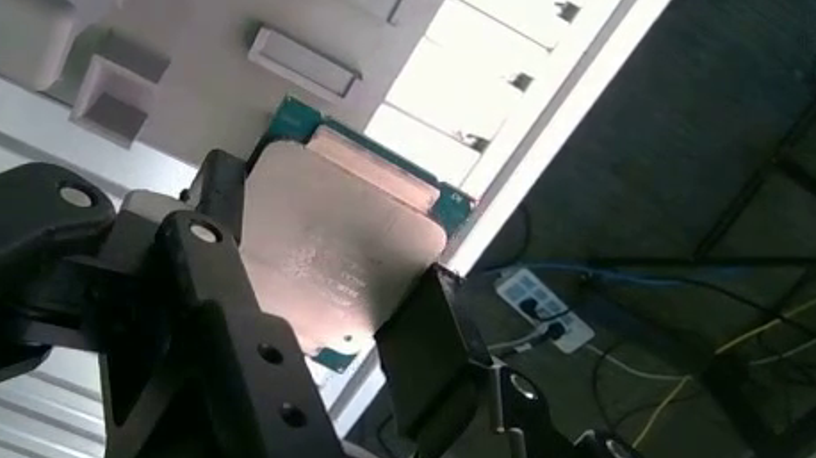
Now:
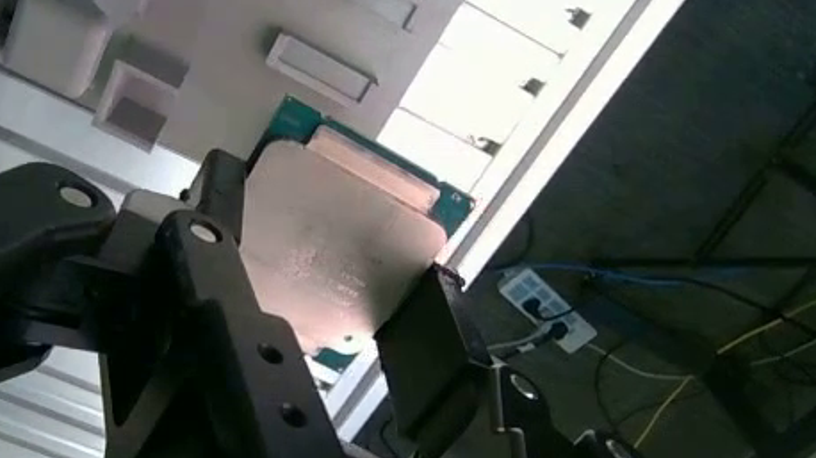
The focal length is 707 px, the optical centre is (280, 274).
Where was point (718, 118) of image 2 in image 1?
[716, 117]
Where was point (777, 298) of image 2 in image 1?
[776, 298]
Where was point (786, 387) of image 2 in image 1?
[785, 388]
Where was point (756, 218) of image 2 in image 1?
[754, 217]
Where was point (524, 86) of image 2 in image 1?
[513, 81]
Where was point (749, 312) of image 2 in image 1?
[747, 312]
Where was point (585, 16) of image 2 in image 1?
[574, 10]
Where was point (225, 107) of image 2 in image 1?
[207, 103]
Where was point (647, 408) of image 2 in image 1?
[645, 409]
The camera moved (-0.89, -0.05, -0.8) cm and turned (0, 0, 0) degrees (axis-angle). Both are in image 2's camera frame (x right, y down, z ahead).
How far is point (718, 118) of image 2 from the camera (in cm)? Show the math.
Match in image 1: (716, 117)
Lens distortion: small
Without the rotation = (716, 117) rotated by (0, 0, 0) degrees = (716, 117)
Disparity in x = 716 − 718 = -2 px, too small to triangulate
Estimated depth ≈ 120.3 cm
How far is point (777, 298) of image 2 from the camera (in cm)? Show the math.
Match in image 1: (776, 298)
Lens distortion: small
Without the rotation = (776, 298) rotated by (0, 0, 0) degrees = (776, 298)
Disparity in x = 776 − 777 = -1 px, too small to triangulate
Estimated depth ≈ 137.5 cm
